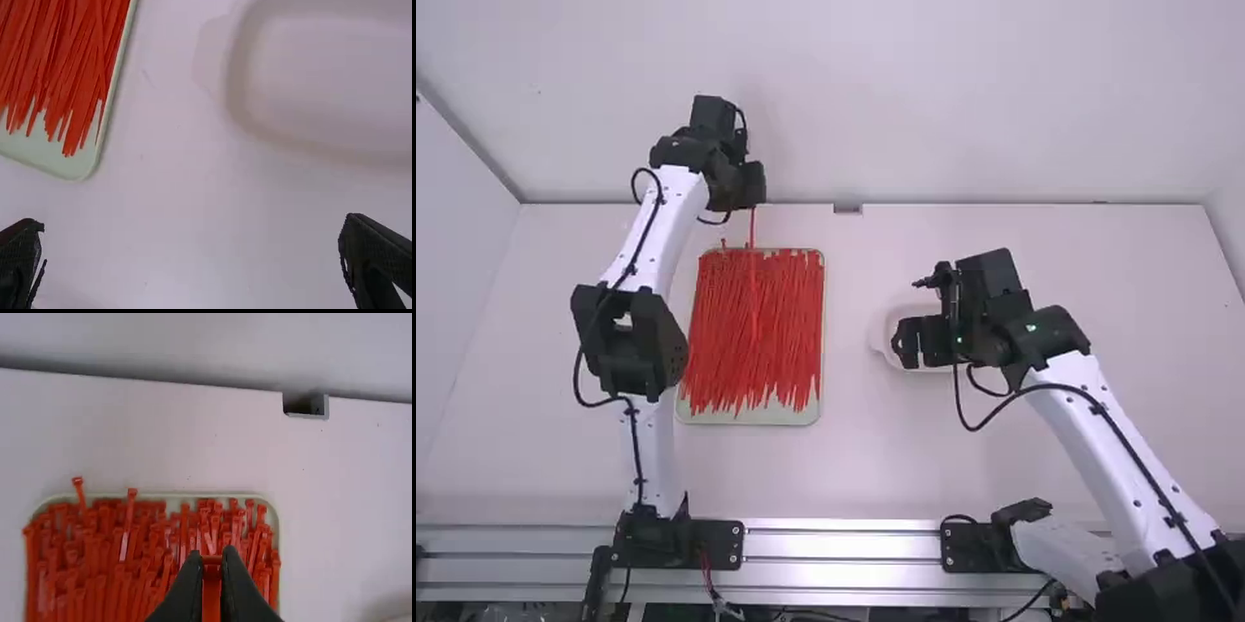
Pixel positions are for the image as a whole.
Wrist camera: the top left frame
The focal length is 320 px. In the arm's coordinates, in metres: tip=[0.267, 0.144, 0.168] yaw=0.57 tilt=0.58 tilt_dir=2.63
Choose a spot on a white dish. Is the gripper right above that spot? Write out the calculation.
White dish: at (335, 74)
Spot straight below the gripper: (259, 167)
Offset right in the picture ~ 0.067 m
Offset up in the picture ~ 0.082 m
Picture right, in the arm's axes = (cos(yaw), sin(yaw)) = (cos(0.57), sin(0.57)) = (0.842, 0.540)
Picture up, in the arm's axes = (-sin(yaw), cos(yaw)) = (-0.540, 0.842)
Move = offset right * picture right + offset up * picture up = 0.067 * (0.842, 0.540) + 0.082 * (-0.540, 0.842) = (0.012, 0.105) m
Goal = tip + move = (0.267, 0.144) + (0.012, 0.105) = (0.279, 0.249) m
Distance to move = sqrt(0.012**2 + 0.105**2) = 0.106 m
Lined up (within 0.02 m)? 0.106 >= 0.02, so no
